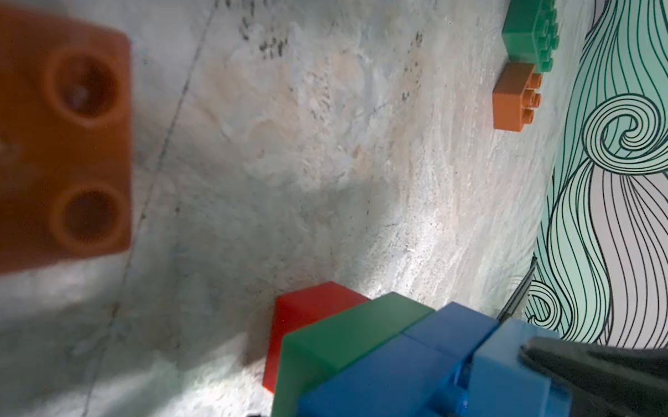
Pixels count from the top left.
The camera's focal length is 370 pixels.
Let me know the depth of the point at <218, 375>.
Close to 4.5 inches.

Identify the one closer to the camera: the point at <249, 144> or the point at <634, 74>.
The nearer one is the point at <249, 144>.

Where along the depth axis is the point at <346, 102>, counting from the camera?
Approximately 5.2 inches.

From where this photo was taken, how far away is the point at <552, 88>?
17.3 inches.

Is the camera closer to the point at <641, 294> than to the point at <183, 46>? Reply YES or NO.
NO.

How far would I have to move to get from the point at <346, 102> to the point at <634, 74> in a straight line?
26.3 inches or so.

